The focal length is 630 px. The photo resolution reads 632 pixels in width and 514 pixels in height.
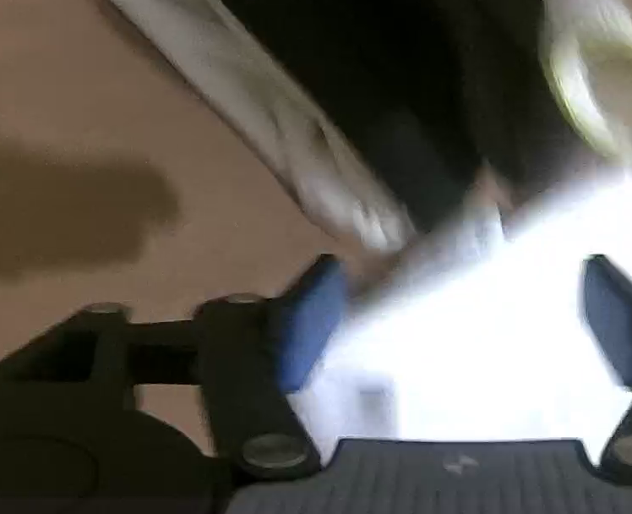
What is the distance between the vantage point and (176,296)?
188 millimetres

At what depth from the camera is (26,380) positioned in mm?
89

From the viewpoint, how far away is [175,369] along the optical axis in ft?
0.327

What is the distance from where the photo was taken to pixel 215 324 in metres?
0.107

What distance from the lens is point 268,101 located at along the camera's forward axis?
0.712ft

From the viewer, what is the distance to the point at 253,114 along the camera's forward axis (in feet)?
0.719

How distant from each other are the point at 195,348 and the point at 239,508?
0.132ft

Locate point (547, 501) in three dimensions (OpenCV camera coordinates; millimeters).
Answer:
(22, 26, 57)

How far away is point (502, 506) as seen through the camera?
0.190 feet

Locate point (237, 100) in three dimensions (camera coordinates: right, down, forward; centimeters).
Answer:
(-2.9, -5.4, 21.9)

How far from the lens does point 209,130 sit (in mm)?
221

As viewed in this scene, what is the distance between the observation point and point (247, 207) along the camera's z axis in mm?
215

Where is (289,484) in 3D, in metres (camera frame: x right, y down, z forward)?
(-0.004, 0.024, 0.065)
